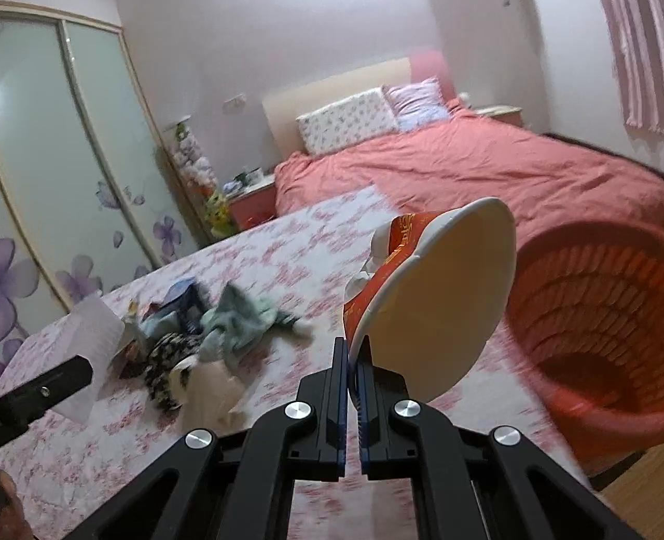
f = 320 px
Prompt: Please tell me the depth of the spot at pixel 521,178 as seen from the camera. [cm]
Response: 97.1cm

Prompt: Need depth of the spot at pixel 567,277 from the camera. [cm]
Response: 32.0cm

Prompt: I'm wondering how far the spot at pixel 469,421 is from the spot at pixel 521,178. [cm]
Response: 107.8cm

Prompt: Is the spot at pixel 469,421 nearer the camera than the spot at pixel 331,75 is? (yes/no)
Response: yes

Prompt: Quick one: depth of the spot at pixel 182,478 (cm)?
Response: 5.3cm

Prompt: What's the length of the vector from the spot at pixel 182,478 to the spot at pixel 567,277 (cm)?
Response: 42.0cm

